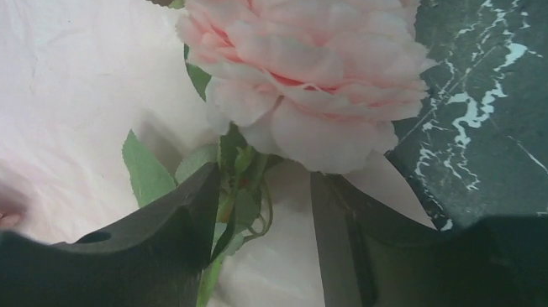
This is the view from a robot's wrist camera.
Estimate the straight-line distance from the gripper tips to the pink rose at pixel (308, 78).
63mm
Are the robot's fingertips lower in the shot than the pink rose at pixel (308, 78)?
yes
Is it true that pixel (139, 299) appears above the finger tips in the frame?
no
